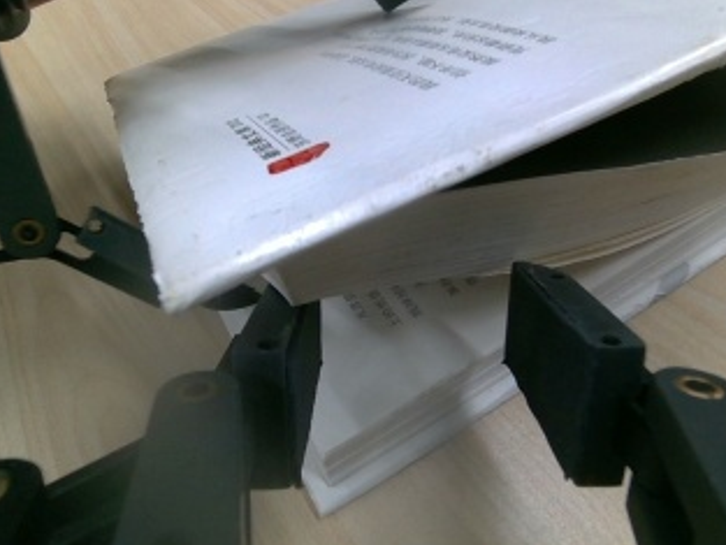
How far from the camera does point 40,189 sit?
0.346 ft

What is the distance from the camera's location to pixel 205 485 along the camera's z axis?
52mm

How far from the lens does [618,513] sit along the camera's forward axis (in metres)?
0.118

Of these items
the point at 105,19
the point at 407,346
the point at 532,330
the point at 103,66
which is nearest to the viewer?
the point at 532,330

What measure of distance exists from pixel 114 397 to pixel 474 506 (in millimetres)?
100

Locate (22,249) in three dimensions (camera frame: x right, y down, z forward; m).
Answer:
(-0.073, -0.005, 0.108)

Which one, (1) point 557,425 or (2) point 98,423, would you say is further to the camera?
(2) point 98,423

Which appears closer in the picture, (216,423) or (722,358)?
(216,423)

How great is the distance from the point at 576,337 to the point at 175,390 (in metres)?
0.057

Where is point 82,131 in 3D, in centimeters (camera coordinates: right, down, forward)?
(-11.4, -5.7, 20.5)

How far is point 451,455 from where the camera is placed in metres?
0.127

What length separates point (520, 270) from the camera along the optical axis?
0.091 m

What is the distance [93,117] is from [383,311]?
0.517 ft

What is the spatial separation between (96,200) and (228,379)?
0.474 ft

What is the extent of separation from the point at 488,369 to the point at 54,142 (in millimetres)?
189

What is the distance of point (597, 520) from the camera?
0.387 feet

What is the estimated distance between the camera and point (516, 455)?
5.00 inches

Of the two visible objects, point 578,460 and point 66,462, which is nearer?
point 578,460

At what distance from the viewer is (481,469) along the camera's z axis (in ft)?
0.412

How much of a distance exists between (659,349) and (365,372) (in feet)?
0.279

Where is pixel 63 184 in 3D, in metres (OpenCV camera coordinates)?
(-0.111, -0.033, 0.188)

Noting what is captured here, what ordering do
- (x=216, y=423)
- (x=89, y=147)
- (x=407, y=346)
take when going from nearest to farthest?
(x=216, y=423), (x=407, y=346), (x=89, y=147)

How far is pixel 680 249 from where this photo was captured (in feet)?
0.478
